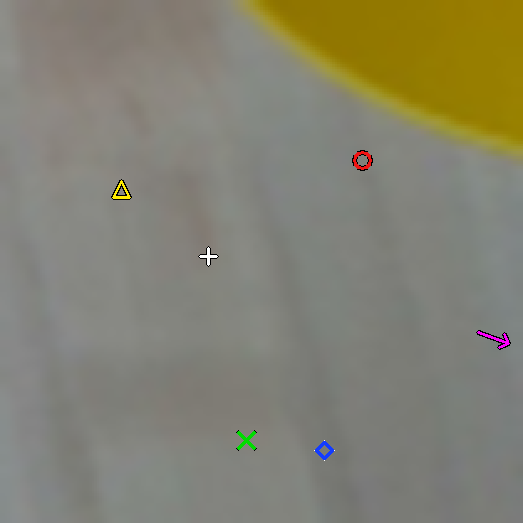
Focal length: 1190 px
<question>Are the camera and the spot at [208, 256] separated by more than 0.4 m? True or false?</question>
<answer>False.</answer>
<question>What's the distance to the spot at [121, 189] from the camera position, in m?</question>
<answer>~0.205 m.</answer>
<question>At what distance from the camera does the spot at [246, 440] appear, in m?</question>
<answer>~0.193 m.</answer>
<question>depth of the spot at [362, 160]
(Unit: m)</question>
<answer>~0.182 m.</answer>
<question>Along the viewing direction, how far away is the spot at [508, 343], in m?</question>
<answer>~0.170 m.</answer>
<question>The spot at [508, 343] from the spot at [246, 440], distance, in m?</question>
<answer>~0.040 m.</answer>
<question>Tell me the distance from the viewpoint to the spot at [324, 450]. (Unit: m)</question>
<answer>~0.185 m.</answer>
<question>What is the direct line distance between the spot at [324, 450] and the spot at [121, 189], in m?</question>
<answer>~0.053 m.</answer>
